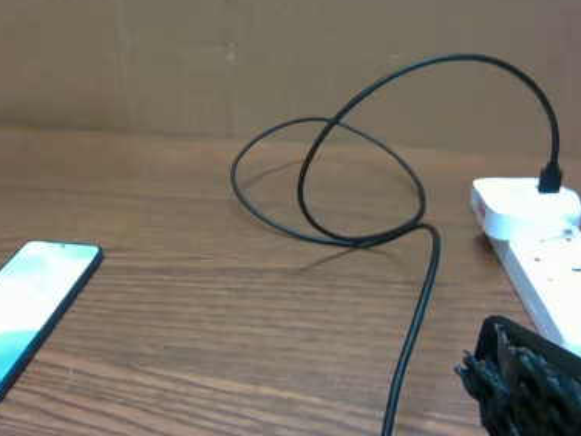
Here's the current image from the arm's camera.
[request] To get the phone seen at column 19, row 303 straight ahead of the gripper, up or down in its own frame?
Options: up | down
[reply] down
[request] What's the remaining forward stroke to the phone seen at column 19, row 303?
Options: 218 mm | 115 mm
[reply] 218 mm
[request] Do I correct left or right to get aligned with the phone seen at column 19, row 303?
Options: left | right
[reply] left
